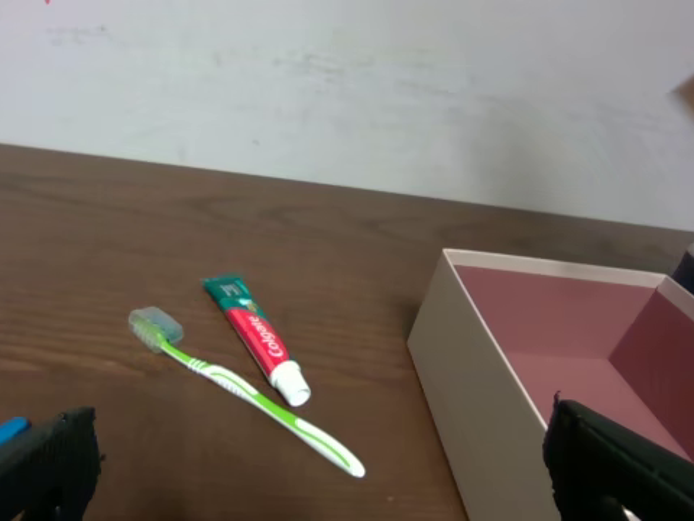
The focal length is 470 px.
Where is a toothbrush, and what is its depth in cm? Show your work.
Pixel: (156, 327)
Edges: (131, 311), (349, 474)
Size in pixels = √((349 − 131)² + (474 − 311)²) = 272 px
Physical size ≈ 18.6 cm
Depth = focal length × physical size / size in pixels = 470 × 18.6 / 272 = 32.1 cm
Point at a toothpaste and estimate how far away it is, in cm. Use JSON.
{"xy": [227, 288], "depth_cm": 37.6}
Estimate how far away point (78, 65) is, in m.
0.52
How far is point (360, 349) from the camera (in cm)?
36.4
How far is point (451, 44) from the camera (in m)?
0.54
